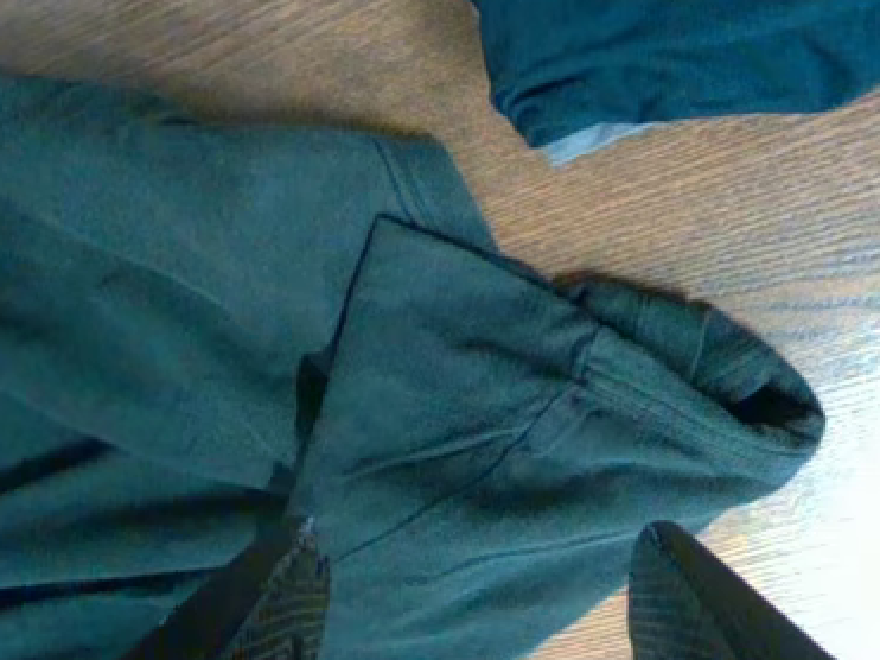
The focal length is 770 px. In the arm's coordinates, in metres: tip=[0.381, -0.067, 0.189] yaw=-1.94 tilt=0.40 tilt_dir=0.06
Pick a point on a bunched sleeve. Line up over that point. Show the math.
Bunched sleeve: pixel (530, 421)
Going straight down, the gripper lands at: (567, 342)
Error right in the image ≈ -0.012 m
Error up in the image ≈ -0.029 m
Image right, in the arm's axes = (cos(yaw), sin(yaw)) = (cos(-1.94), sin(-1.94)) = (-0.361, -0.933)
Image up, in the arm's axes = (-sin(yaw), cos(yaw)) = (0.933, -0.361)
Move = error right * image right + error up * image up = -0.012 * (-0.361, -0.933) + (-0.029) * (0.933, -0.361) = (-0.023, 0.022) m
Target = tip + move = (0.381, -0.067) + (-0.023, 0.022) = (0.358, -0.045) m
Distance to move = sqrt((-0.023)^2 + 0.022^2) = 0.032 m
Lined up to begin with (within 0.02 m)? 0.032 >= 0.02, so no
